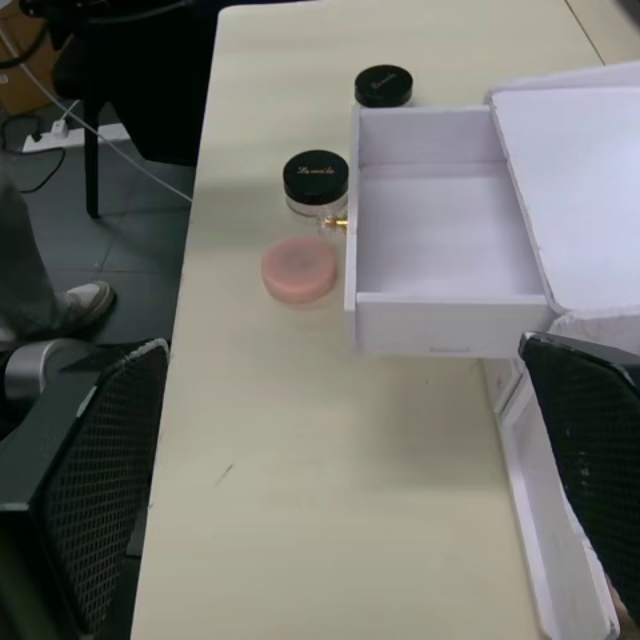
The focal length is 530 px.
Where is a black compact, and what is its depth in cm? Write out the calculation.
Position in the image: (386, 86)
Opposite edges: (355, 86), (412, 86)
Size in pixels = 412 - 355 = 57 px
Actual size ~ 4.9 cm
Depth = focal length * actual size / size in pixels = 530 * 4.9 / 57 = 45.6 cm
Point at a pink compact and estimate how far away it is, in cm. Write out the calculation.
Position in the image: (300, 266)
Opposite edges: (262, 270), (335, 270)
Size in pixels = 335 - 262 = 73 px
Actual size ~ 5.1 cm
Depth = focal length * actual size / size in pixels = 530 * 5.1 / 73 = 37.0 cm
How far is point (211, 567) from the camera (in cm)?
27.3
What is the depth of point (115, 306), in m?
1.279
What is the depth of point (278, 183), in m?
0.428
